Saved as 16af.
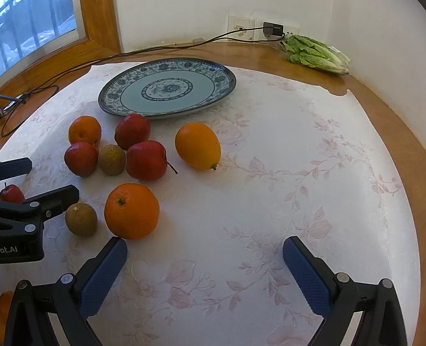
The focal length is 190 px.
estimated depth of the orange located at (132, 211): 9.5cm.
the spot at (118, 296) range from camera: 8.2cm.
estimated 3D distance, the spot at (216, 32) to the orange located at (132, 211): 59.9cm.
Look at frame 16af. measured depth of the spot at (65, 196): 10.5cm.
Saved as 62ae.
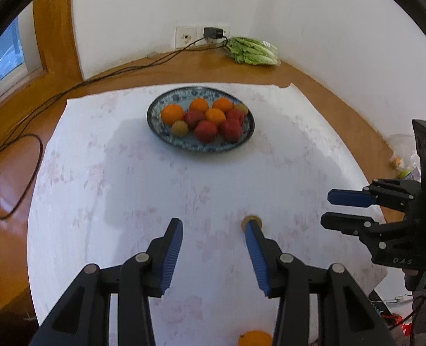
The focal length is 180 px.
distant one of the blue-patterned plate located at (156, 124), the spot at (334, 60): The spot at (334, 60).
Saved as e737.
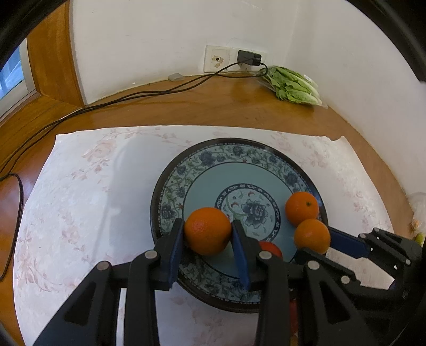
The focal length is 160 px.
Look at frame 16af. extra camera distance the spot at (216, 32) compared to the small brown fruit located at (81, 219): 37.3cm.
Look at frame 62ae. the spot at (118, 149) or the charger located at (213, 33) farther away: The charger located at (213, 33).
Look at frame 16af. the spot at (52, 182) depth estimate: 13.0cm.
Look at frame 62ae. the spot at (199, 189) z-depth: 22.1cm.
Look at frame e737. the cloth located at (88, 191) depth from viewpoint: 14.4cm.
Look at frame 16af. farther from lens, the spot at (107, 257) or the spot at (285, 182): The spot at (285, 182).
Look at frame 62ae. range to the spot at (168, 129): 26.4cm.
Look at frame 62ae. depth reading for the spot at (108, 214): 18.1cm.
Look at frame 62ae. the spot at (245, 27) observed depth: 62.1cm.
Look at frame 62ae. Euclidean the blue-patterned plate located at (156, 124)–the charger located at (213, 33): 49.3cm.
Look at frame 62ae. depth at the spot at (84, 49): 29.5cm.
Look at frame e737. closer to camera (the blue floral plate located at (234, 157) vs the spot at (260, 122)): The blue floral plate located at (234, 157).
